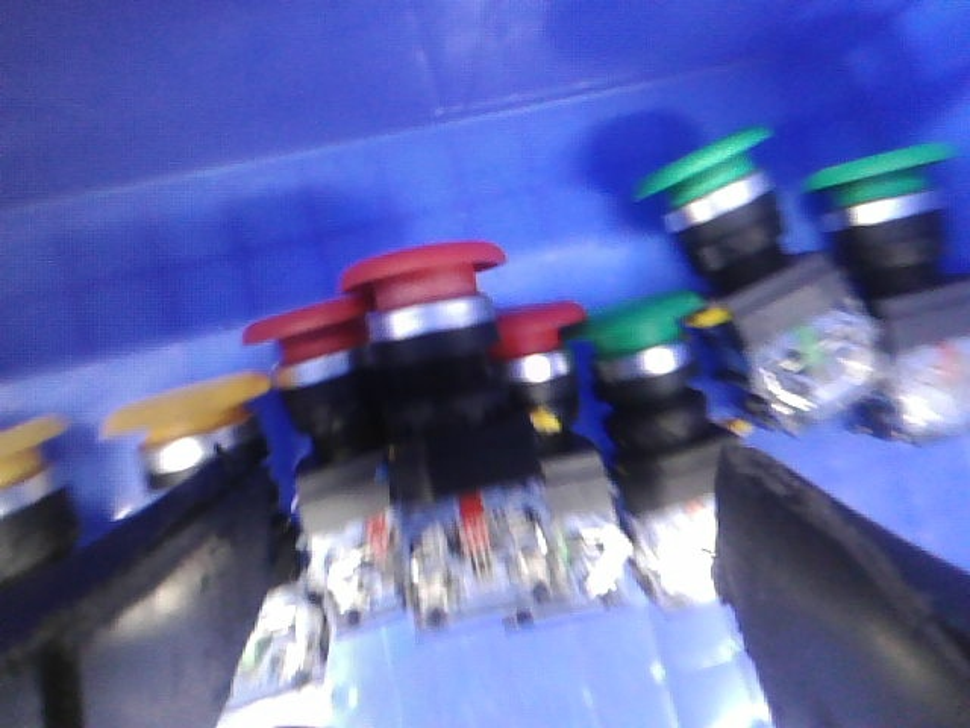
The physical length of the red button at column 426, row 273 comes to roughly 1.4 inches.
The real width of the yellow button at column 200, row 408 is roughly 0.4 inches.
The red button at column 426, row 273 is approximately 0.5 inches in width.
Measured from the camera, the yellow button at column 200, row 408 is 6.6 inches away.
